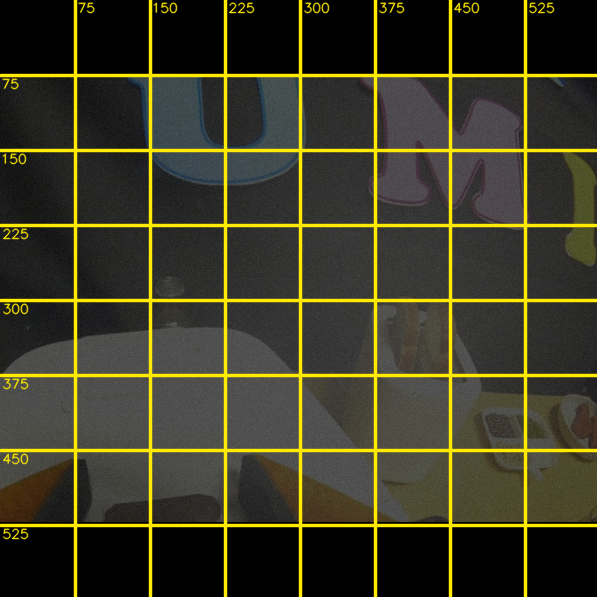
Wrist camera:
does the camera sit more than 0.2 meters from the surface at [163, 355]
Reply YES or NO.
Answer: YES
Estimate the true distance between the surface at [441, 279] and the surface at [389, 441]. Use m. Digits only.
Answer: 0.356
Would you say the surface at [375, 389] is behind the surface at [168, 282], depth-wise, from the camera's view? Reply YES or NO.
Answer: NO
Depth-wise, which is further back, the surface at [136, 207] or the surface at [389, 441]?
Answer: surface at [136, 207]
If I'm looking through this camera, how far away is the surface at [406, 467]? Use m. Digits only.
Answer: 0.337
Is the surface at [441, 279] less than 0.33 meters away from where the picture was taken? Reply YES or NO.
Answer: NO
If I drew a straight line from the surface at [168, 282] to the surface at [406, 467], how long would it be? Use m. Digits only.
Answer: 0.395
